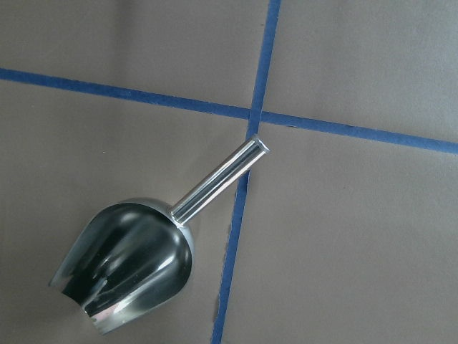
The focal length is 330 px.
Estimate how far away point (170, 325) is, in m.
0.330
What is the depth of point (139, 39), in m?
0.297
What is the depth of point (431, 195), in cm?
31.6
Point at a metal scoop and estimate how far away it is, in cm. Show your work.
Location: (128, 265)
Edges: (83, 311), (226, 157)
Size in pixels = sqrt((226 - 83)**2 + (311 - 157)**2) = 210 px
Physical size ~ 19.6 cm
Depth = focal length * physical size / size in pixels = 330 * 19.6 / 210 = 30.8 cm
